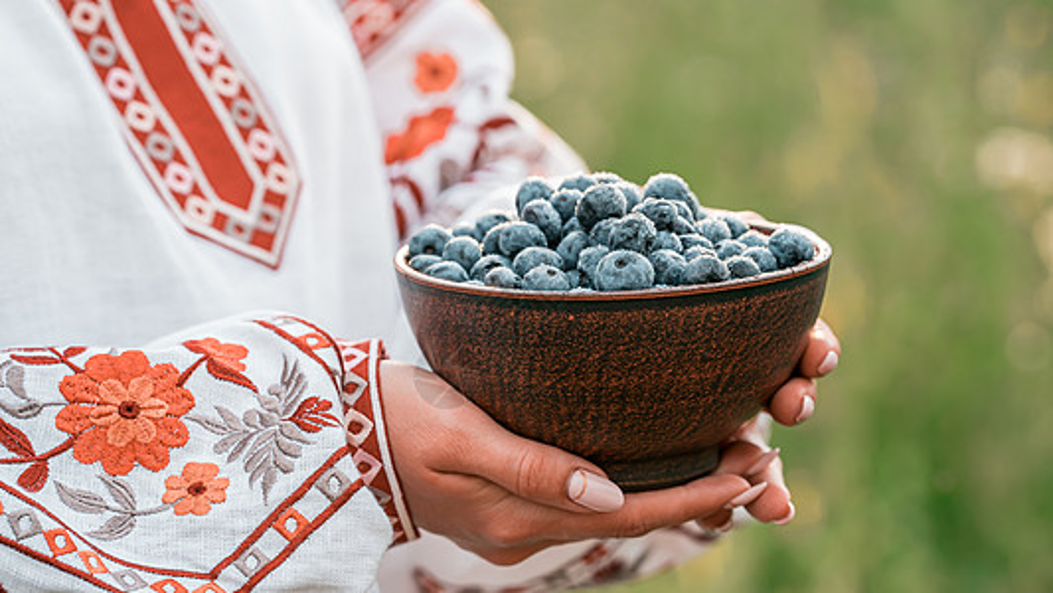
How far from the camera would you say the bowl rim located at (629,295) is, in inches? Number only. 20.3
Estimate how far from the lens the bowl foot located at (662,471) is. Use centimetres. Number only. 57.8
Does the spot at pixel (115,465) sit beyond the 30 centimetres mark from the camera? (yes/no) Yes.
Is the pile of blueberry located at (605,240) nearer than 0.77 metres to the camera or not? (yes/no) Yes.
